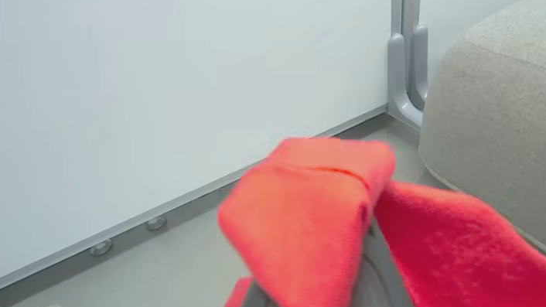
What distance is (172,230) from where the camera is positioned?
0.76 meters

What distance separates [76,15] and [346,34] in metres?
0.44

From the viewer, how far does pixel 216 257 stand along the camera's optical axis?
68.2 centimetres

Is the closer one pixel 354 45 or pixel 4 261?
pixel 4 261

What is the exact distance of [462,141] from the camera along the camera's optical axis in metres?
0.50

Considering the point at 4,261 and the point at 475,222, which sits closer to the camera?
the point at 475,222

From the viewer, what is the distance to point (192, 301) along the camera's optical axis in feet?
2.03

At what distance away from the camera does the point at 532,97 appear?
1.313ft

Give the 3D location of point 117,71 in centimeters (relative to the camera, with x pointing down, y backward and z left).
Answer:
(-11.6, -55.4, 21.7)

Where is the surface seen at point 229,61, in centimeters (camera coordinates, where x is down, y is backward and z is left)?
(-15.1, -62.4, 6.9)

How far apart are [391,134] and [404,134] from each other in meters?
0.03

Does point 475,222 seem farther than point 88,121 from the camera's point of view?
No

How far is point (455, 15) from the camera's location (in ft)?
2.68

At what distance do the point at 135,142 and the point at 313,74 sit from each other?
0.34m

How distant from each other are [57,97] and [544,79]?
24.06 inches

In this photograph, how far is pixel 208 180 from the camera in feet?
2.36

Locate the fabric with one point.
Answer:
(315, 233)

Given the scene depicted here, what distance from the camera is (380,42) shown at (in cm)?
75.2
